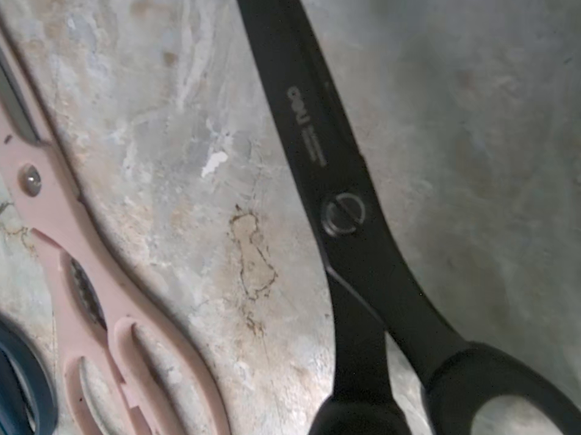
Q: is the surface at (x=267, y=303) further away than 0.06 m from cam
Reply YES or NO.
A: YES
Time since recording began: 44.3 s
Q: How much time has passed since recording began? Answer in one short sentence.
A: 44.3 s have passed since recording began.
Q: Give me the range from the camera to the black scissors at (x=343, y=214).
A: 0.09 m
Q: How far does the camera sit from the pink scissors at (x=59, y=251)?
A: 0.16 m
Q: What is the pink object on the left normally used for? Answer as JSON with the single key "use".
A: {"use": "cutting"}
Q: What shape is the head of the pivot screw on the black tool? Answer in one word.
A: Round
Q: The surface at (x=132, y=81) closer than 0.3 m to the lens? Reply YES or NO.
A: YES
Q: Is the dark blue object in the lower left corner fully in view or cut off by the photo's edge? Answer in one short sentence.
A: It is cut off by the photo's edge.
